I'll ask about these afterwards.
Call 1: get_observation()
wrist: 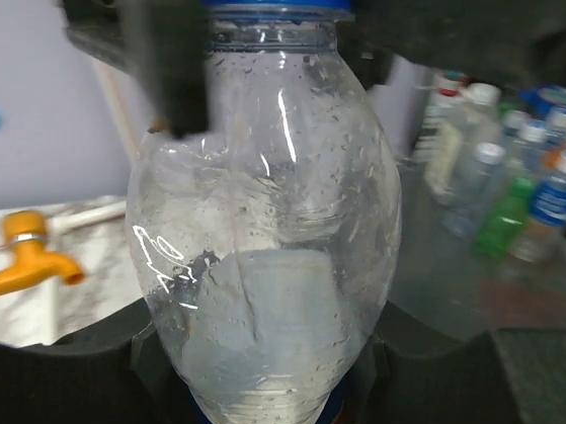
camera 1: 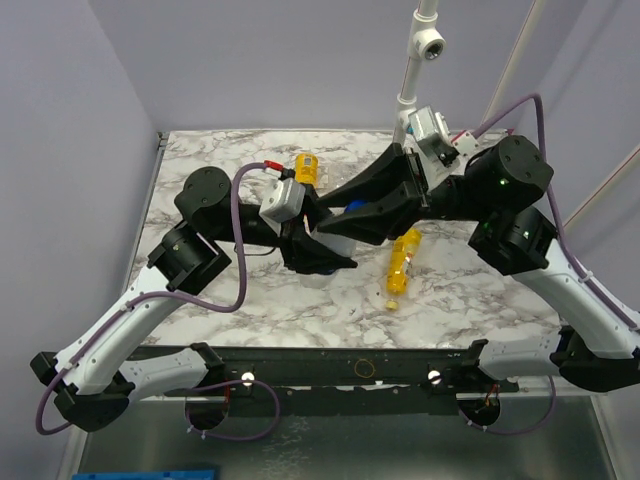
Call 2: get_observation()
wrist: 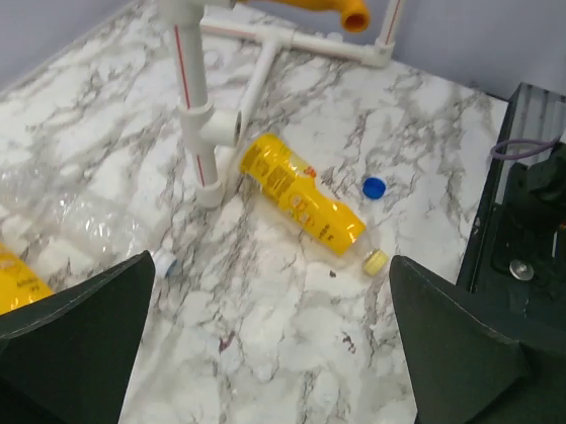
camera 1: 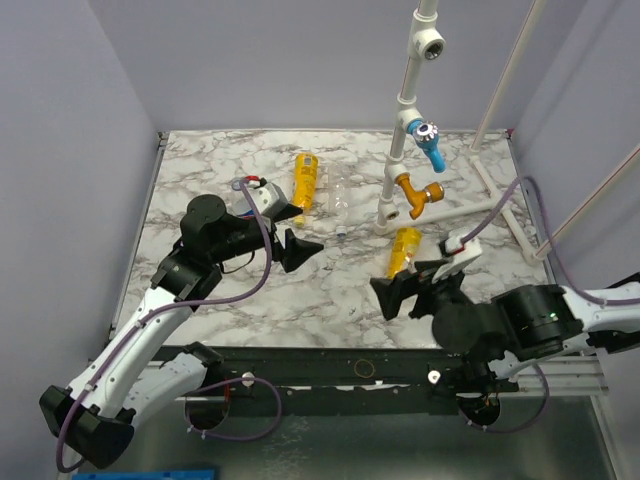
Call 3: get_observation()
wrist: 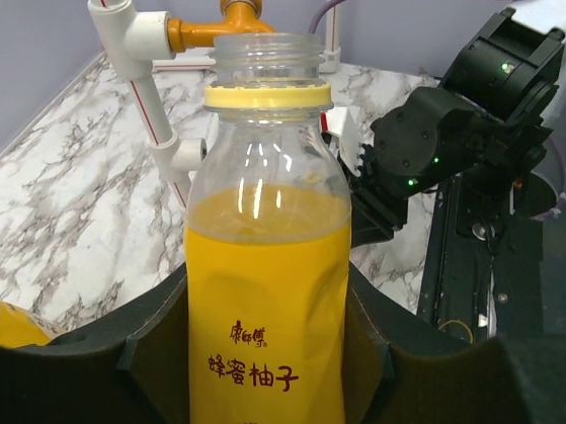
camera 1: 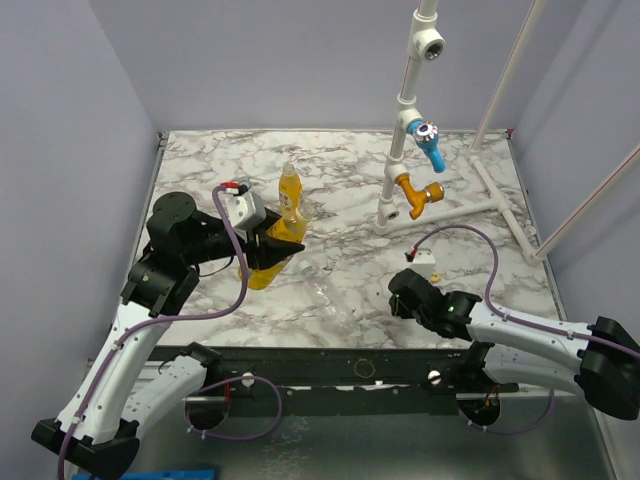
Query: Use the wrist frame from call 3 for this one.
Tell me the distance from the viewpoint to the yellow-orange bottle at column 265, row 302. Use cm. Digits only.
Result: 8.9
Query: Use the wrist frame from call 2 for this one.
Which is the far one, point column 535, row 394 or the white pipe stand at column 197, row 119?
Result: white pipe stand at column 197, row 119
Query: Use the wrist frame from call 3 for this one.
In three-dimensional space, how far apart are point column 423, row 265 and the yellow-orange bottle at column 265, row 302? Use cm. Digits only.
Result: 48.1
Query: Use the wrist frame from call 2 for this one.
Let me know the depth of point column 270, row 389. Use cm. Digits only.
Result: 40.3
